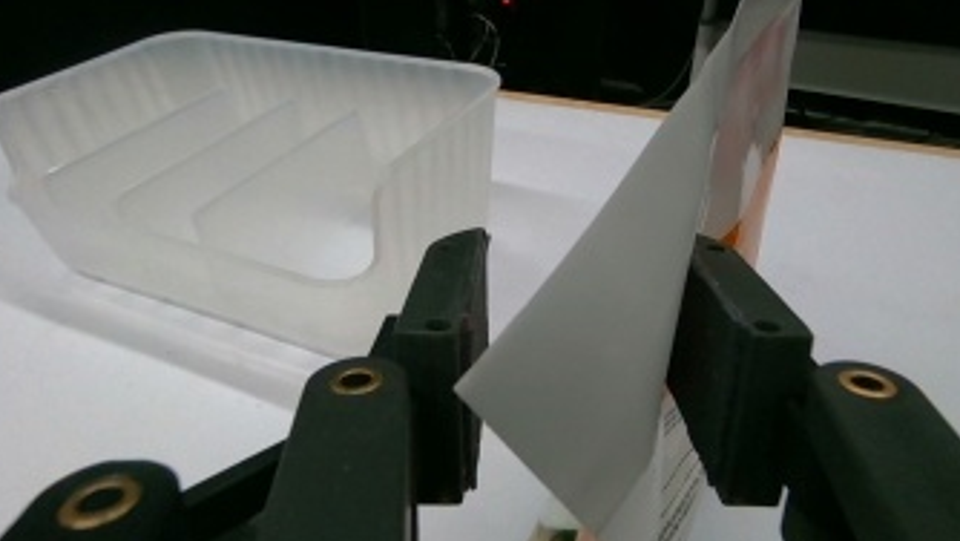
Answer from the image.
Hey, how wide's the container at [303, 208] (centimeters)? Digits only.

24.6

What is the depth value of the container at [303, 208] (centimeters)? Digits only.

34.0

